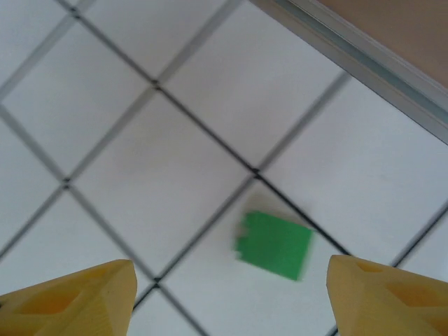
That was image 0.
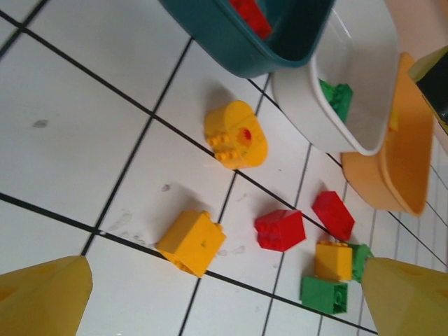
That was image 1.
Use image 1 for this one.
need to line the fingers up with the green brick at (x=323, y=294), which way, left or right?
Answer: right
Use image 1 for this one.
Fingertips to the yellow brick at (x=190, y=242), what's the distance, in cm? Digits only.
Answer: 11.5
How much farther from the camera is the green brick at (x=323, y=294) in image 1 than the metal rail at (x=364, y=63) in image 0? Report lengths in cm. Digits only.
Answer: 11.2
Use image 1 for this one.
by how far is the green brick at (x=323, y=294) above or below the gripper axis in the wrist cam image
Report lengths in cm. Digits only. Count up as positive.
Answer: -18.3
